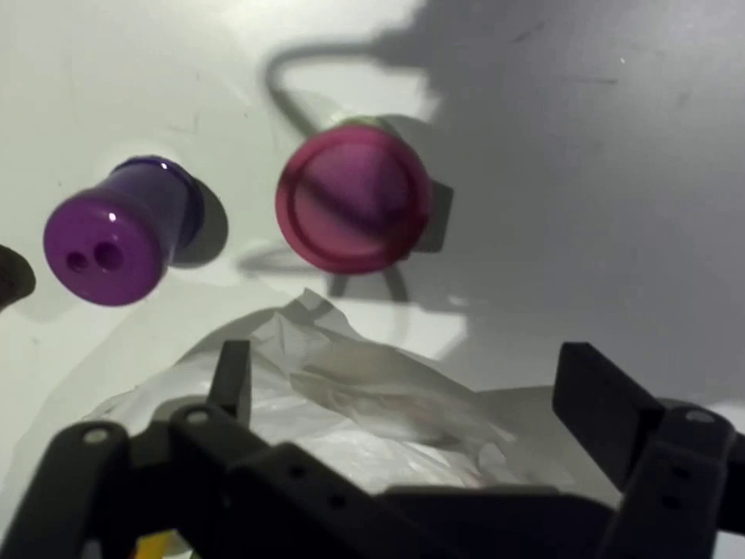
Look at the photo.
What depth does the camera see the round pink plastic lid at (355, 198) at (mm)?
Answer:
188
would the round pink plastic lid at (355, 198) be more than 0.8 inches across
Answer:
yes
